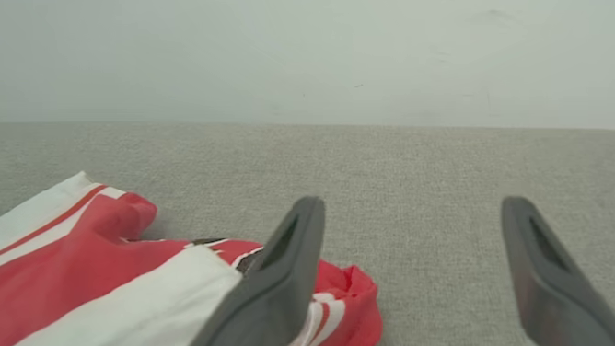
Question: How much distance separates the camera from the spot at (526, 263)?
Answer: The depth is 7.9 centimetres.

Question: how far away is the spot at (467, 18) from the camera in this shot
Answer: Maybe 49.4 centimetres.

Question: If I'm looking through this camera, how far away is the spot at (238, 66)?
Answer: Estimated at 58.4 centimetres.

